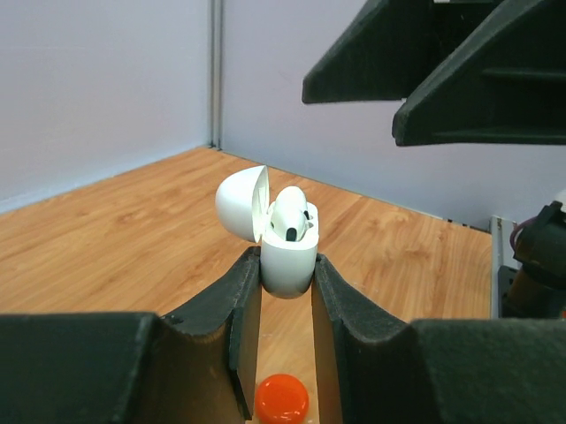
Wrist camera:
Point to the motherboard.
I don't see any motherboard in this image.
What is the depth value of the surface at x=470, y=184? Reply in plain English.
0.728 m or so.
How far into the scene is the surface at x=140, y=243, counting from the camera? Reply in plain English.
Its depth is about 0.513 m.
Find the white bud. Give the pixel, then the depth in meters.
x=290, y=216, 0.124 m
